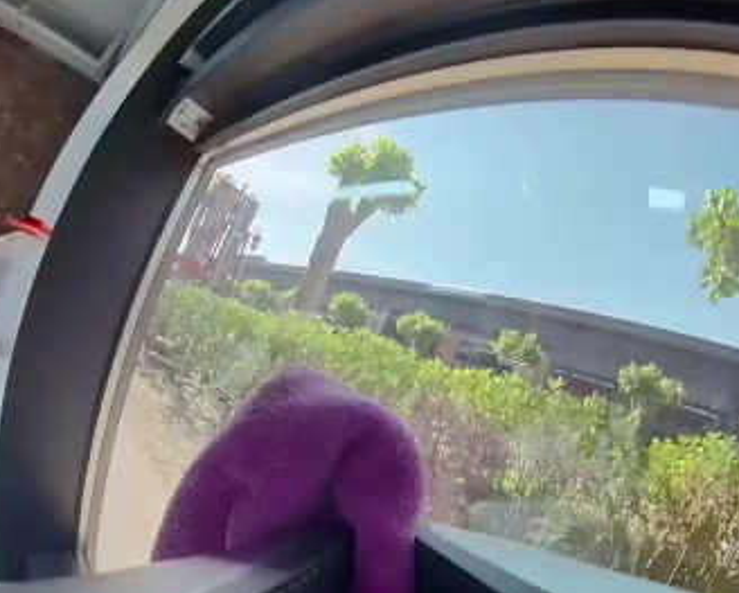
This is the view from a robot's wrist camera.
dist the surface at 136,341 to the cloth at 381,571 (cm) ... 41.9
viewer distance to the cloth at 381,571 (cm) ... 7.8
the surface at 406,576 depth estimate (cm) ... 7.8
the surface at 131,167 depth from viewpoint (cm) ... 35.9
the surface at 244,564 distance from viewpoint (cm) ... 6.1
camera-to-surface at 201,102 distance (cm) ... 36.9
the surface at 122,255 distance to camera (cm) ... 36.5
